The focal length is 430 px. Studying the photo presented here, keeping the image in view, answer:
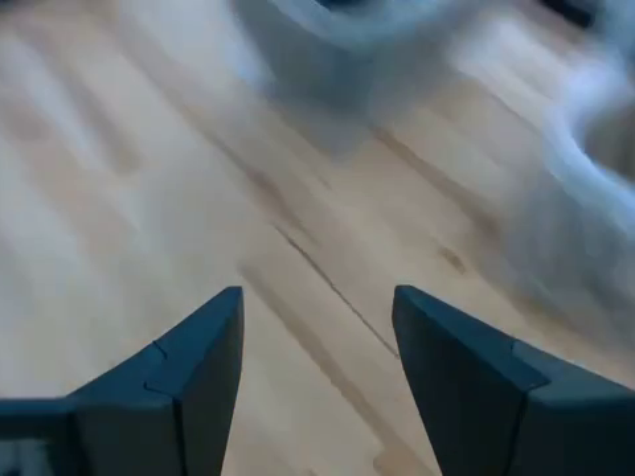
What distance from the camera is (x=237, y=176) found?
1.201 feet

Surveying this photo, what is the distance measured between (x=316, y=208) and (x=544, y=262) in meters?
0.168

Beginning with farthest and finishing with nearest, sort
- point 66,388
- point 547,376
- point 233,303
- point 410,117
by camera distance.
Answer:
1. point 410,117
2. point 66,388
3. point 233,303
4. point 547,376

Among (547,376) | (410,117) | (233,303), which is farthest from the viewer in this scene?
(410,117)

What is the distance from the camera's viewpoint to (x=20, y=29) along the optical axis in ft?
1.448

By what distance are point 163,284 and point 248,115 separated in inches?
6.83

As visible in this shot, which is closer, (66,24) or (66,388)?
(66,388)

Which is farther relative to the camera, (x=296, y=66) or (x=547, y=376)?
(x=296, y=66)

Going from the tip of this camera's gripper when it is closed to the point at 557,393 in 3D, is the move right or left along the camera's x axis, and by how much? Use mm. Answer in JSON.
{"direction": "right", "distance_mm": 29}

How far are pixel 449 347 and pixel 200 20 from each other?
1.538 feet

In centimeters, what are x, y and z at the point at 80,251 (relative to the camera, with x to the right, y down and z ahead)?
(-19.2, 1.1, 33.3)

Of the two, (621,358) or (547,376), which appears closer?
(547,376)

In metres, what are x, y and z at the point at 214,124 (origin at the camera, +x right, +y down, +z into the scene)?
(-0.094, -0.104, 0.389)

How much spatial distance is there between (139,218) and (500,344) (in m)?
0.328

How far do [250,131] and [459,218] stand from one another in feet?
0.638

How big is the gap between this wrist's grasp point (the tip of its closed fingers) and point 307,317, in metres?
0.210

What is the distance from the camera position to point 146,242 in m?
0.338

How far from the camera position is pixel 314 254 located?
0.337 m

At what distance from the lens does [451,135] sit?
0.385 meters

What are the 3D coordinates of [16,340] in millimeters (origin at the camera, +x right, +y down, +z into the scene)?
(-224, 76, 302)

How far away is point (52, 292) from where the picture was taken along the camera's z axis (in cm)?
31.8

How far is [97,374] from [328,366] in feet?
0.539

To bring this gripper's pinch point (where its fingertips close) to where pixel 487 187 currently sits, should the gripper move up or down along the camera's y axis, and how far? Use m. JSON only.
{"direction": "up", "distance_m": 0.061}

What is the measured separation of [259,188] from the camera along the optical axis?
1.187 ft

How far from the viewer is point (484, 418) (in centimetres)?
7.0

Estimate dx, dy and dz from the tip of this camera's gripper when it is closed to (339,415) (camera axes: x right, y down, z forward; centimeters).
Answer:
(1.2, 10.0, 17.8)

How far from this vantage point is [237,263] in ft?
1.091
